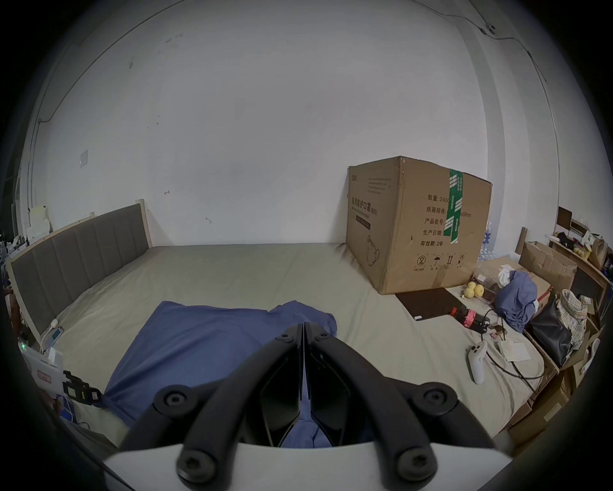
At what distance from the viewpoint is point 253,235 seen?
46.19 inches

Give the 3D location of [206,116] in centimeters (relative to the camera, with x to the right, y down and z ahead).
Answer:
(-65.8, -84.8, 86.9)

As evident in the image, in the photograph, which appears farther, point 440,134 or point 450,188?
point 440,134

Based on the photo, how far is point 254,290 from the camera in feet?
2.176

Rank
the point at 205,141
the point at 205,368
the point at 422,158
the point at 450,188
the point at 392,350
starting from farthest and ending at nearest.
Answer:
the point at 422,158, the point at 205,141, the point at 450,188, the point at 392,350, the point at 205,368

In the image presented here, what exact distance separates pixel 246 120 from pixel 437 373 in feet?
4.699

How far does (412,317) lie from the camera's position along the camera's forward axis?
19.88 inches

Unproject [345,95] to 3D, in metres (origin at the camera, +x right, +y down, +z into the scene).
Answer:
(0.245, -0.947, 0.873)

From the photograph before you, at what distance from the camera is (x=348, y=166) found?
1.048 metres

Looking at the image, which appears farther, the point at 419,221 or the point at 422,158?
the point at 422,158

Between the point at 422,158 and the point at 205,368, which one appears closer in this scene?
the point at 205,368

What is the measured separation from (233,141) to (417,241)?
3.702ft

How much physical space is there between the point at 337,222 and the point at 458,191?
0.766 metres

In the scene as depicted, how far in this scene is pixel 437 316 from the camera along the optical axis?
494 mm

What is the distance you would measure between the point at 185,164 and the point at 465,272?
5.679 feet

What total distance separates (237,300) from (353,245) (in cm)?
69.1

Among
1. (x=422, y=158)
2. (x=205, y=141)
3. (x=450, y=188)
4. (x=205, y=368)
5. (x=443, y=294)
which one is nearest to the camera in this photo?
(x=205, y=368)

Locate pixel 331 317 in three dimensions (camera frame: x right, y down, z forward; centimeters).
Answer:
(7.7, 21.9, 52.5)

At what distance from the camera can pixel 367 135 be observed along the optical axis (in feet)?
3.199

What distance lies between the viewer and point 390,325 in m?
0.486

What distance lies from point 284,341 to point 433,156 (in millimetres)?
1496

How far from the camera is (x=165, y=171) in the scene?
96.8cm

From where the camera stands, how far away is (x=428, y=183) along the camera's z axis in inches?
19.66
